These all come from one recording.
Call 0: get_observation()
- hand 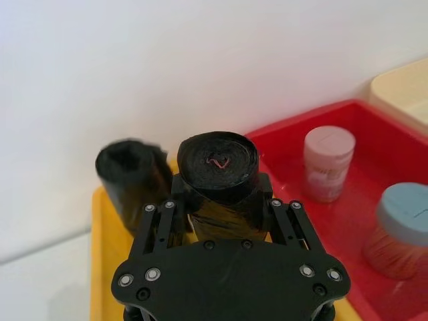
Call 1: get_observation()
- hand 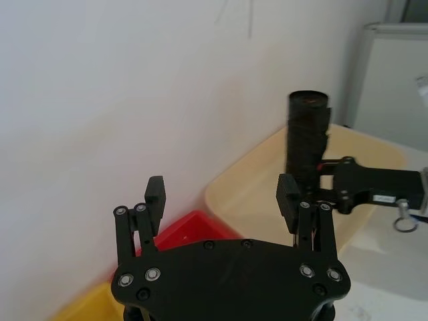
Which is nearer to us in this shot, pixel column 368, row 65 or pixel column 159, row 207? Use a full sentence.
Pixel column 368, row 65 and pixel column 159, row 207 differ in depth, and the closer of them is pixel column 159, row 207.
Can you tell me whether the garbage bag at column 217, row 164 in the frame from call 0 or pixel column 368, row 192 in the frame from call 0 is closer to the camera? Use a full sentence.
Of the two, the garbage bag at column 217, row 164 in the frame from call 0 and pixel column 368, row 192 in the frame from call 0, the one nearest the camera is the garbage bag at column 217, row 164 in the frame from call 0.
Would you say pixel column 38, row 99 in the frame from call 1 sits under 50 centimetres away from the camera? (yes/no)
yes
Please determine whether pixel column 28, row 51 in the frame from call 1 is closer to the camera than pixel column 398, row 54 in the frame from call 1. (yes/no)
yes
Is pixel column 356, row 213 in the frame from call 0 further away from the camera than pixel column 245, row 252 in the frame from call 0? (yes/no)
yes
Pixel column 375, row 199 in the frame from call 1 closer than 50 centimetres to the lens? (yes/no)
yes
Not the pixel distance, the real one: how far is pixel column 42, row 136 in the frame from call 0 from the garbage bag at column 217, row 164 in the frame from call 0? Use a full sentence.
The Euclidean distance from pixel column 42, row 136 in the frame from call 0 to the garbage bag at column 217, row 164 in the frame from call 0 measures 19.3 centimetres.
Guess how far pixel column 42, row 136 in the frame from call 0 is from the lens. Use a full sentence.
The camera is separated from pixel column 42, row 136 in the frame from call 0 by 24.8 centimetres.
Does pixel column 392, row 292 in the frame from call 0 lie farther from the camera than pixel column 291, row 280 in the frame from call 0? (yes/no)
yes
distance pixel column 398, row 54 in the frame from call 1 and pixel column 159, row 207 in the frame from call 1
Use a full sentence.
In the real scene, pixel column 398, row 54 in the frame from call 1 and pixel column 159, row 207 in the frame from call 1 are separated by 87.6 centimetres, point to point.
